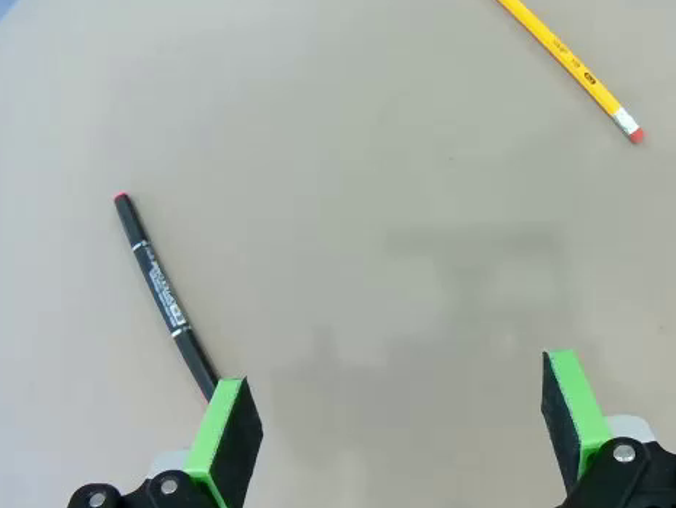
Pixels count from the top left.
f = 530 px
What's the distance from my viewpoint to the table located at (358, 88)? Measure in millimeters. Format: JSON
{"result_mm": 262}
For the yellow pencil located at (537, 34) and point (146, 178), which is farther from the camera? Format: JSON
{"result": "point (146, 178)"}
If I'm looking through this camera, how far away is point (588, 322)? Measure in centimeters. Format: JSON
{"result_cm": 22.7}
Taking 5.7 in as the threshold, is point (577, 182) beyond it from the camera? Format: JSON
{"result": true}
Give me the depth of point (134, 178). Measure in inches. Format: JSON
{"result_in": 11.6}
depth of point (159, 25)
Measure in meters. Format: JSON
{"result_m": 0.298}
